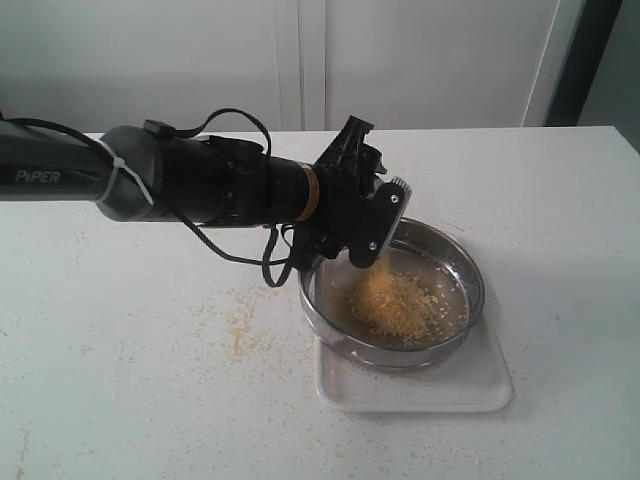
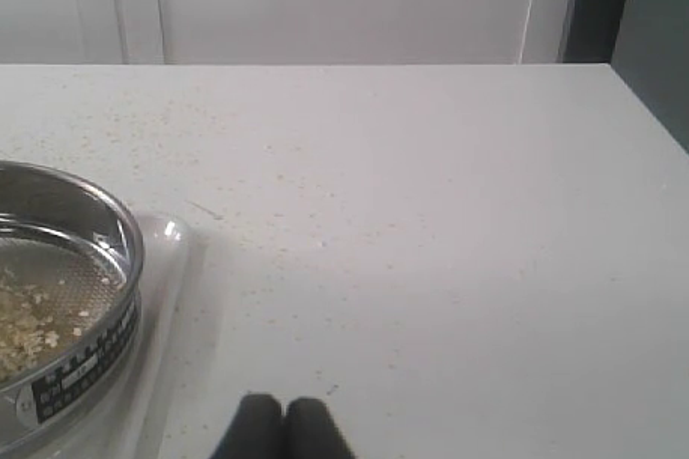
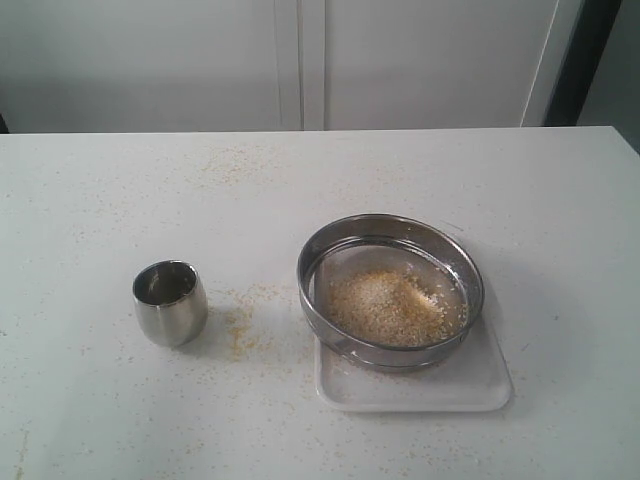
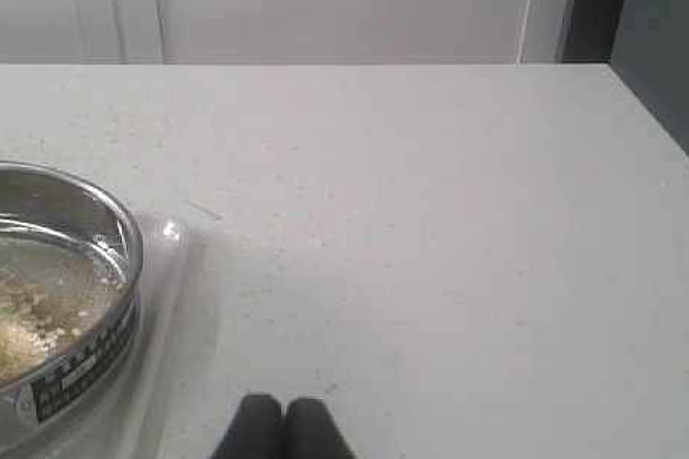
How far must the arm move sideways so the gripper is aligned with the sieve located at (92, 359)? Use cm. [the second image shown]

left 8.5cm

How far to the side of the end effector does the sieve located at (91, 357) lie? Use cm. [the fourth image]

left 8.5cm

